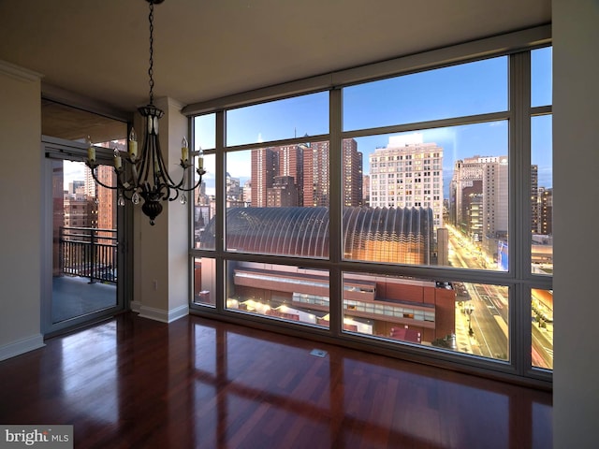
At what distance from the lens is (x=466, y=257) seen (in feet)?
8.80

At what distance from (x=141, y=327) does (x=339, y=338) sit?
2588 mm

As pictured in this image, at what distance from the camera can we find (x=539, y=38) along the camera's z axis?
7.41 feet

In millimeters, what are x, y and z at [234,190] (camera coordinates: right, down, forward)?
(-930, -489, 3850)

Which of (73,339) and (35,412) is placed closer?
(35,412)

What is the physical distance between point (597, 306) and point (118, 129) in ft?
17.5

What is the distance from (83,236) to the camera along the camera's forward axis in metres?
3.72

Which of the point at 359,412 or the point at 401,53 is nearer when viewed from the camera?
the point at 359,412

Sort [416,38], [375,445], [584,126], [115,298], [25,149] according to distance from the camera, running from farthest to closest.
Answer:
[115,298]
[25,149]
[416,38]
[375,445]
[584,126]

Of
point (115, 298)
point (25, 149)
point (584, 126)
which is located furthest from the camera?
point (115, 298)

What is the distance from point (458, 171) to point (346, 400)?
236 cm

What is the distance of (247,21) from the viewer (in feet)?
7.23

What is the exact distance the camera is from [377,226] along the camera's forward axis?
9.96ft

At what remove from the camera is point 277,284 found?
3.58 m

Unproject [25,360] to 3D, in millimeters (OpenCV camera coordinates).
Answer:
(-2801, 1393, 2754)

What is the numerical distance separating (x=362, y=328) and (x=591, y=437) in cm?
196

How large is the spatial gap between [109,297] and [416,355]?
13.9ft

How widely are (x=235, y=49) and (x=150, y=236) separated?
109 inches

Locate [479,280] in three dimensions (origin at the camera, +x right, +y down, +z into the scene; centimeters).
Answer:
(174, 54, 260)

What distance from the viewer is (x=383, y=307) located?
3.02 m

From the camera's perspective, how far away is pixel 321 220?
10.8ft

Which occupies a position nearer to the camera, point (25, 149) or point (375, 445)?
point (375, 445)

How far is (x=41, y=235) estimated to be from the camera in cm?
323
